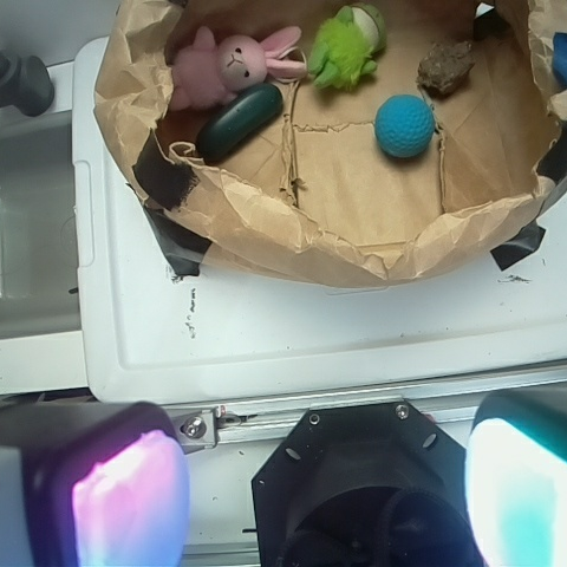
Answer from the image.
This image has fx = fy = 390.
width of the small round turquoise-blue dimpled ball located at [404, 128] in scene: 3.8 cm.
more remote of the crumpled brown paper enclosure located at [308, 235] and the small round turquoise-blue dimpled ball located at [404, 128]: The small round turquoise-blue dimpled ball.
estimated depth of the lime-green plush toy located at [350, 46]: 25.6 cm.
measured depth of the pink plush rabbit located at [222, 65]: 25.1 cm.
